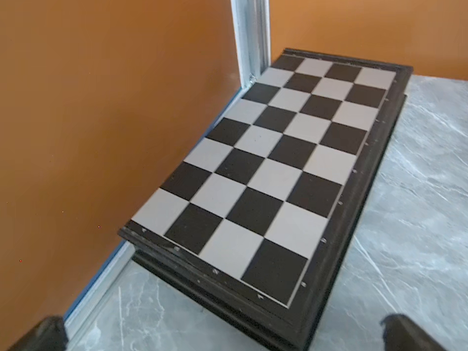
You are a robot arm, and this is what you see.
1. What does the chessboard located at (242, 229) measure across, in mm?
Approximately 158 mm.
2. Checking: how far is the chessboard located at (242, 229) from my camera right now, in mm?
Approximately 254 mm.
